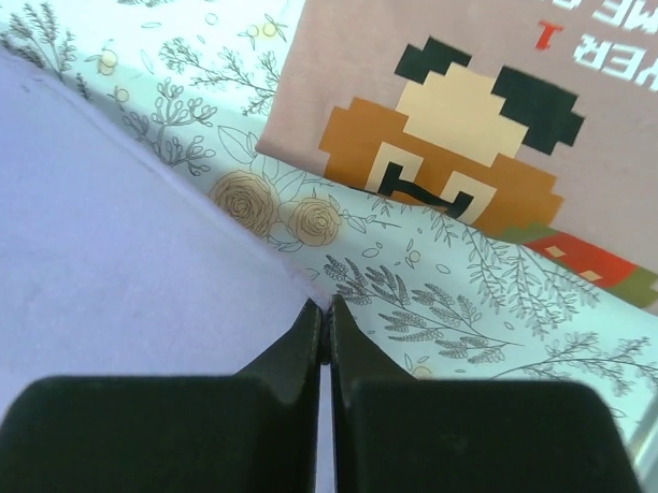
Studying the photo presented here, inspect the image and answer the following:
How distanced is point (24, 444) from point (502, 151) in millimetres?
187

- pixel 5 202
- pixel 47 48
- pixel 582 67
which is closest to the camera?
pixel 582 67

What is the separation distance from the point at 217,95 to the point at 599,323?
0.236 m

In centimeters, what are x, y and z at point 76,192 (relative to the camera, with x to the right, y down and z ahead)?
(-12.2, -2.6, 20.4)

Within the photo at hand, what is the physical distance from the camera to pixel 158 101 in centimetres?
22.9

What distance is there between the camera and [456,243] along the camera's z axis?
0.730ft

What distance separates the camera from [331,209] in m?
0.227

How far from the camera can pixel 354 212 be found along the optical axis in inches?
8.90

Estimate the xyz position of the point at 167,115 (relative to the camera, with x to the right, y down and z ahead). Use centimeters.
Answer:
(-8.8, -7.1, 22.9)

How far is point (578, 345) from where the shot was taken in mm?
223

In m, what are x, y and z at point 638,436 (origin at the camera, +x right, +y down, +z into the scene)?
(0.169, 0.104, 0.227)

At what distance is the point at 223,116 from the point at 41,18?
4.48 inches

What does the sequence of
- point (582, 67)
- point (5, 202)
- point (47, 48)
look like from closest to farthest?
point (582, 67), point (5, 202), point (47, 48)

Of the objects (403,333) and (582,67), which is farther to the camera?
(403,333)

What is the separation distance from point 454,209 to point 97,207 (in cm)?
17.0

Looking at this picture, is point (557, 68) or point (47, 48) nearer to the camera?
point (557, 68)

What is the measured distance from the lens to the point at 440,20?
7.21 inches

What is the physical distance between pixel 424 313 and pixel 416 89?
0.115 m

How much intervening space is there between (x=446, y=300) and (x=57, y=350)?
20.0cm

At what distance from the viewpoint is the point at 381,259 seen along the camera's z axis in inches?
8.98

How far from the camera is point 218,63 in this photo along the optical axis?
8.77 inches

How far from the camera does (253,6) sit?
0.217 metres

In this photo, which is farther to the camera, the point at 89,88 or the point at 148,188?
the point at 89,88
